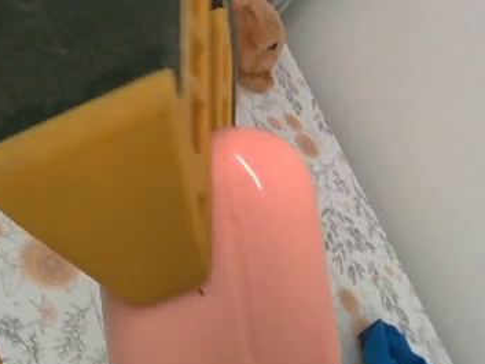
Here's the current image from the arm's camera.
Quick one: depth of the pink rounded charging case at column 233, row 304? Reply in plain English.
Somewhere near 9.7 centimetres.
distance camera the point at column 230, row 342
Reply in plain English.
Approximately 9.7 centimetres.
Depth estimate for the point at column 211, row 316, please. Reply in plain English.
9.8 centimetres from the camera.
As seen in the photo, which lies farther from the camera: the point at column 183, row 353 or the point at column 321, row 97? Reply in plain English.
The point at column 321, row 97 is deeper.
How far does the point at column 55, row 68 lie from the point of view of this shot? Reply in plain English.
Maybe 7.9 centimetres.
